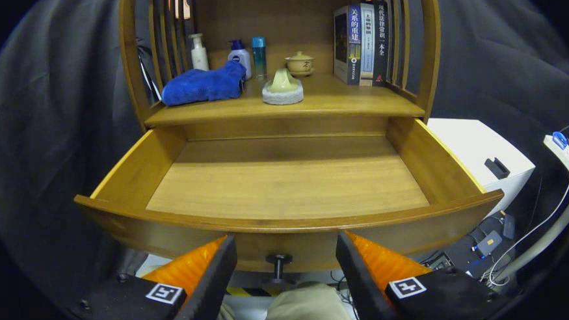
> Measure the straight-line distance from the countertop at (344, 99) to the white pump bottle at (198, 51). Report lengths in millimeters.
405 mm
> Quick one: depth of the wooden drawer at (289, 224) (millimeters)?
159 mm
> does the surface at (448, 175) exceed 400 mm in distance from the camera
Write 1 for yes and 0 for no.
0
> What's the distance to the white pump bottle at (198, 51) from the camera position (millimeters)?
459 mm
